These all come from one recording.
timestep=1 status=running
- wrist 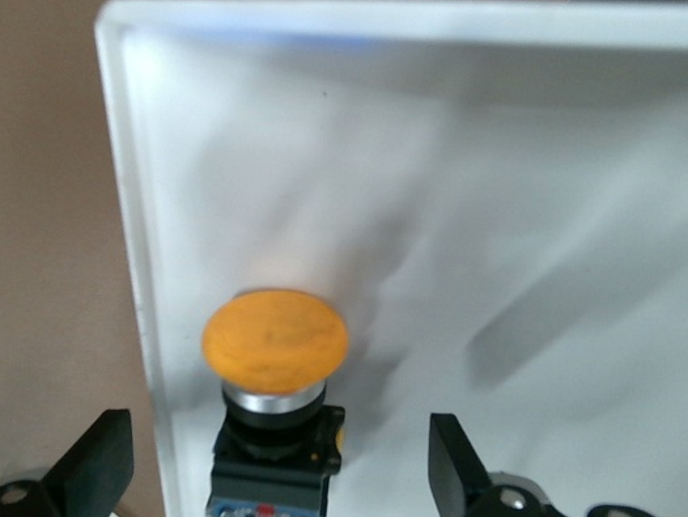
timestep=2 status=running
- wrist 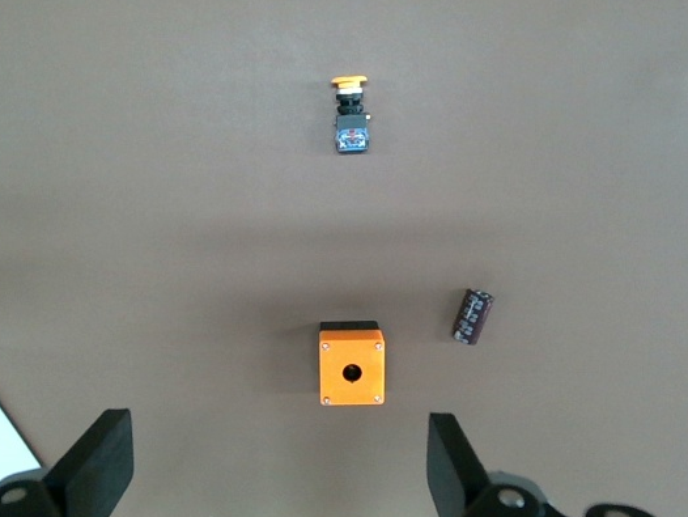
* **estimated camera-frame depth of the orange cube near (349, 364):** 57.2 cm.
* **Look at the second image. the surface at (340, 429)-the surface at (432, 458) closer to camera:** The surface at (432, 458).
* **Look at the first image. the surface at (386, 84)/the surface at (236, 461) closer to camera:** The surface at (386, 84).
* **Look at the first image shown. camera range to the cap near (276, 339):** 15.7 cm.
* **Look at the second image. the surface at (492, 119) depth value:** 57.8 cm.
